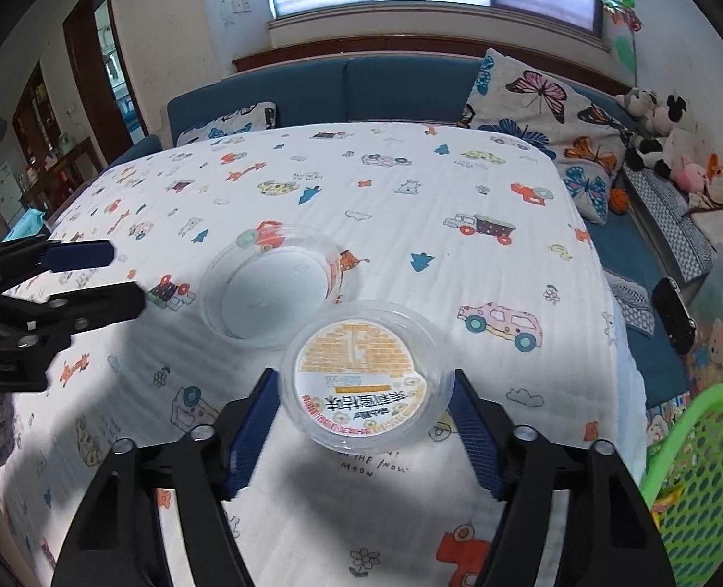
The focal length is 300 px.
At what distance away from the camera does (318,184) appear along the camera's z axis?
0.883ft

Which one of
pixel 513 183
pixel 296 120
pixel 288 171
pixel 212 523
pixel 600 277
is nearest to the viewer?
pixel 212 523

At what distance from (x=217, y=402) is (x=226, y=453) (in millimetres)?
88

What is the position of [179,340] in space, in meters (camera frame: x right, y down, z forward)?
(-0.121, 0.031, 0.169)

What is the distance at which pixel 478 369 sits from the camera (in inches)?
5.56

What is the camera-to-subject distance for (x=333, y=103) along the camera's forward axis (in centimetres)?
98.4

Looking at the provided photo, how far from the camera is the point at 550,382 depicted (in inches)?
5.09

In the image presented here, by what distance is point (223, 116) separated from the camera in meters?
1.085

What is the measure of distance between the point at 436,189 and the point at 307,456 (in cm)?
23.0

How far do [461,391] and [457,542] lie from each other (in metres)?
0.072

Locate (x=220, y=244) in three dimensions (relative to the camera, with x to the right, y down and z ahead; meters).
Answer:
(-0.119, -0.042, 0.228)

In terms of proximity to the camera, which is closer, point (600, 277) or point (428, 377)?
point (428, 377)

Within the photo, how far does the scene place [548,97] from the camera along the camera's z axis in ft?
2.101

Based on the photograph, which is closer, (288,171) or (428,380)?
(428,380)

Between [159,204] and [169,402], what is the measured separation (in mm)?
281

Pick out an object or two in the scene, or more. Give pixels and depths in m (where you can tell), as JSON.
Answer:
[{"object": "labelled plastic lid", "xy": [361, 373], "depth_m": 0.116}, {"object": "green basket", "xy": [696, 458]}]

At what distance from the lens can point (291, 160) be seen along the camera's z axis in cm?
31.6

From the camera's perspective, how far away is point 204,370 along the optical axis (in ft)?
0.508
